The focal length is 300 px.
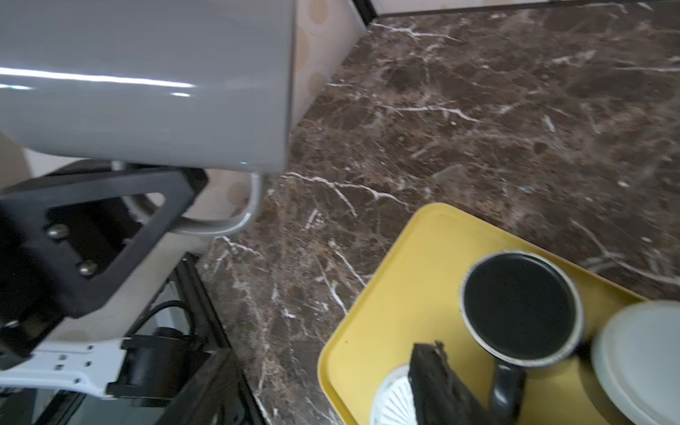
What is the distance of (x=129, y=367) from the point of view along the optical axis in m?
0.370

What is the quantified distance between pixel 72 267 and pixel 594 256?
413 mm

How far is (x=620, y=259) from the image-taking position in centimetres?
29.3

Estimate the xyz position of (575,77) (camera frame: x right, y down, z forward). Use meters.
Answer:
(0.301, -0.164, 0.387)

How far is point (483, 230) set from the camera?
1.192ft

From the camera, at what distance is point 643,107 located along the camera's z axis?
334 millimetres

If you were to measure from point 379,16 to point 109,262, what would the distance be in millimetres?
781

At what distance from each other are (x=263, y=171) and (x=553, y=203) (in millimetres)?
342

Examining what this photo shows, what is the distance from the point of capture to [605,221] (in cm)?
31.1

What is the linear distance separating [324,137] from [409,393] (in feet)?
1.527

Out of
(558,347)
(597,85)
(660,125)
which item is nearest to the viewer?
(558,347)

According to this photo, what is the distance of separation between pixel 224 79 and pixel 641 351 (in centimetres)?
26.5

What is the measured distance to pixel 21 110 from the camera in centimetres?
10.1

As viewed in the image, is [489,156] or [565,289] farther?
[489,156]

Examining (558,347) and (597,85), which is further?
(597,85)

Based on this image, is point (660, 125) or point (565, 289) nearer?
point (565, 289)

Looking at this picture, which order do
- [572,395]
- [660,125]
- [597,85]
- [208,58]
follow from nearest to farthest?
1. [208,58]
2. [572,395]
3. [660,125]
4. [597,85]

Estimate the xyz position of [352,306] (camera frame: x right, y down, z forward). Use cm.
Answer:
(1.6, 11.5, 40.0)

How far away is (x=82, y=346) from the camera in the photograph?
364mm

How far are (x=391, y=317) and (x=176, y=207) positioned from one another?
30.0cm

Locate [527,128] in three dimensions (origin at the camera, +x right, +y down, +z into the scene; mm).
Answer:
(243, -103, 392)

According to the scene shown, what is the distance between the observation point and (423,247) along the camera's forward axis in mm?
394

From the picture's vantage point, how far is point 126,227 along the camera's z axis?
16.8 centimetres
